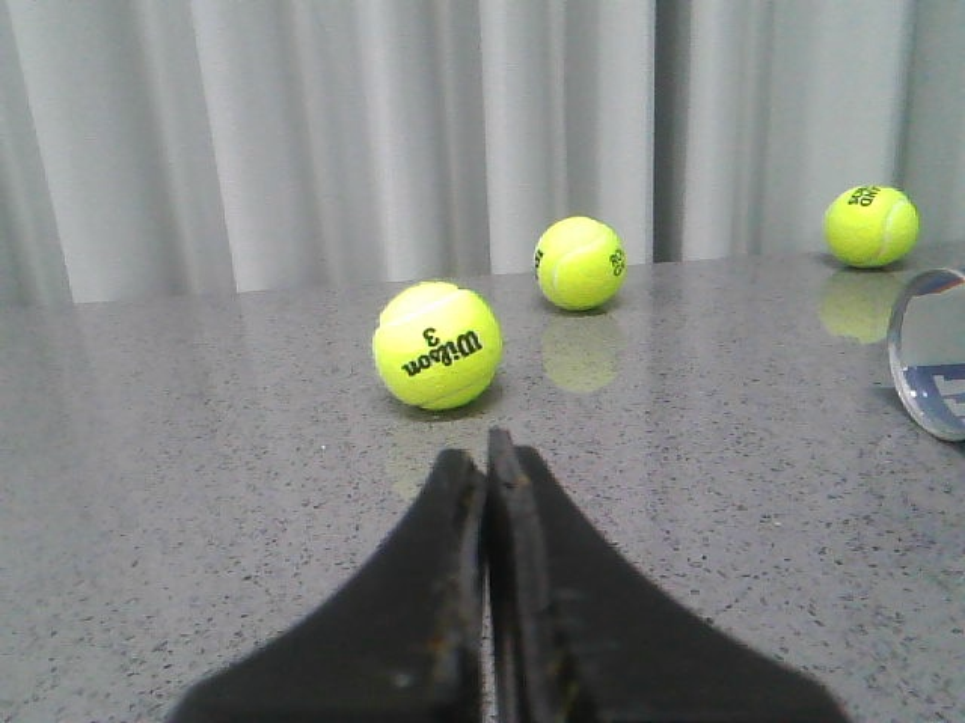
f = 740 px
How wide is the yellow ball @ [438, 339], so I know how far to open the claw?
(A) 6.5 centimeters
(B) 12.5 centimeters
A
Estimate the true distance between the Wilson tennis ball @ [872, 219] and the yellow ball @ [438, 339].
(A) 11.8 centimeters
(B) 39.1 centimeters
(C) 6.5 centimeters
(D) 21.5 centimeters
B
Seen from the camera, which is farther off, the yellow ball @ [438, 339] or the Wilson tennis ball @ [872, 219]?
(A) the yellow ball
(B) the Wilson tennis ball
B
